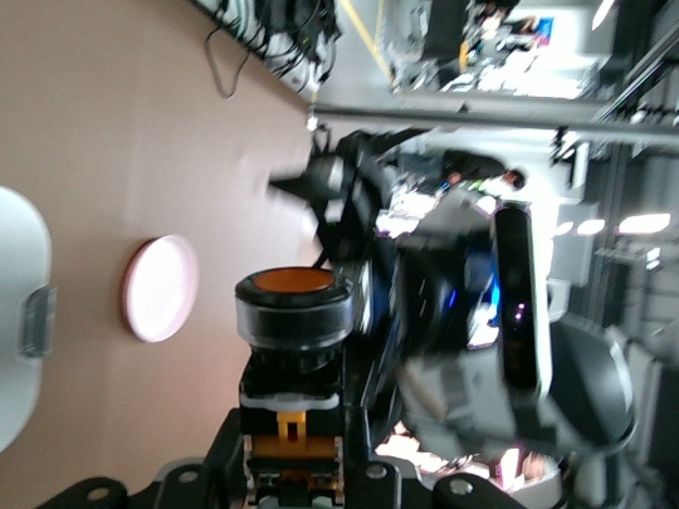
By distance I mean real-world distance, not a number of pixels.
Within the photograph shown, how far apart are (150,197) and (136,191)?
0.04 m

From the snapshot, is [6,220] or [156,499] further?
[6,220]

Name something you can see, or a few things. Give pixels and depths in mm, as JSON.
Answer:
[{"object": "switch", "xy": [293, 360], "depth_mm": 146}]

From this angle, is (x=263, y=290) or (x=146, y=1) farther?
(x=146, y=1)

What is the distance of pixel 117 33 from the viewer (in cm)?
67.7

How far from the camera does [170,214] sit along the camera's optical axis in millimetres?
854

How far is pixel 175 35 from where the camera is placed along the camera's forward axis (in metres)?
0.80

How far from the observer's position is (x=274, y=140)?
1.23m

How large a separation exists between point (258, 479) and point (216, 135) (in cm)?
88.9

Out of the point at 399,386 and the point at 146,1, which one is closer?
the point at 399,386

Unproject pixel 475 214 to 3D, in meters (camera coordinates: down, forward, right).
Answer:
(-0.027, 0.325, 0.090)

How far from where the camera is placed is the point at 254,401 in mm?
150

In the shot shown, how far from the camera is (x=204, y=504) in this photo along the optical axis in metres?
0.10

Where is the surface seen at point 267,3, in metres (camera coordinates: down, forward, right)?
(-0.548, 1.049, -0.158)

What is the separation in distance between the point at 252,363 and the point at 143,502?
0.06m

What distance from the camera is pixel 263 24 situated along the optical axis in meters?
1.06

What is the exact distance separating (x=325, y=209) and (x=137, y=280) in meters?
0.54

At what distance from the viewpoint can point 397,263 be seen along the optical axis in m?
0.33
